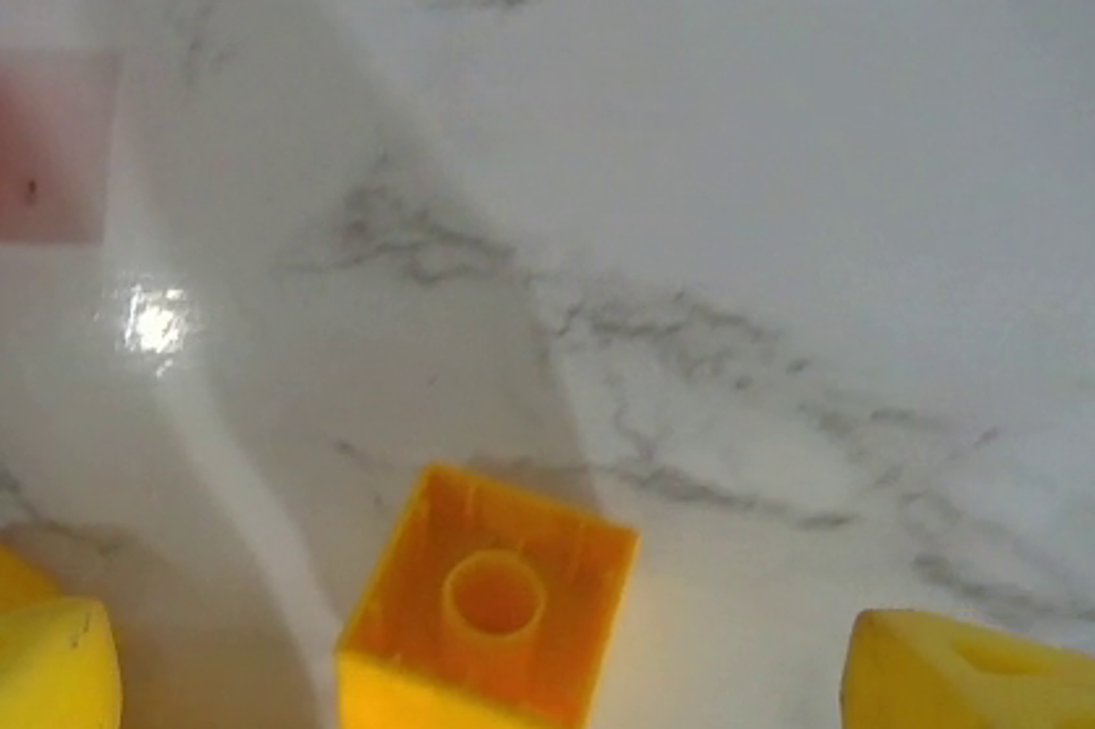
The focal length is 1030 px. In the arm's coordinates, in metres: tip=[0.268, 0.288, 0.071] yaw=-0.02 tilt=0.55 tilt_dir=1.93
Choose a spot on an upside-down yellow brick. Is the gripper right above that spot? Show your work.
Upside-down yellow brick: pixel (482, 636)
Spot straight below the gripper: (552, 569)
Error right in the image ≈ -0.008 m
Error up in the image ≈ -0.007 m
Image right, in the arm's axes = (cos(yaw), sin(yaw)) = (cos(-0.02), sin(-0.02)) = (1.000, -0.020)
Image up, in the arm's axes = (-sin(yaw), cos(yaw)) = (0.020, 1.000)
Move = error right × image right + error up × image up = -0.008 × (1.000, -0.020) + (-0.007) × (0.020, 1.000) = (-0.008, -0.007) m
Goal = tip + move = (0.268, 0.288) + (-0.008, -0.007) = (0.260, 0.281) m
Length of the move = √((-0.008)² + (-0.007)²) = 0.011 m
Lined up (within 0.02 m)? 0.011 < 0.02, so yes
